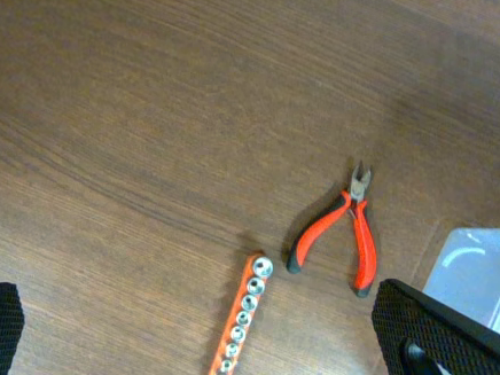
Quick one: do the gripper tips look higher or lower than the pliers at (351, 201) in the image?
In the image, the gripper tips appear lower than the pliers at (351, 201).
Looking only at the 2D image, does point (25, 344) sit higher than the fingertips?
No.
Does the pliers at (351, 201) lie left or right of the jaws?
Going by the photo, right.
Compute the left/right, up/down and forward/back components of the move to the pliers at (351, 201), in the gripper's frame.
Using the gripper's own axes, the move from the fingertips to the pliers at (351, 201) is 13.1 centimeters right, 9.4 centimeters down and 20.7 centimeters forward.
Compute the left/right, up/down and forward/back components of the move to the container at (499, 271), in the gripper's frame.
Move the gripper 20.6 centimeters right, 10.2 centimeters down and 12.7 centimeters forward.
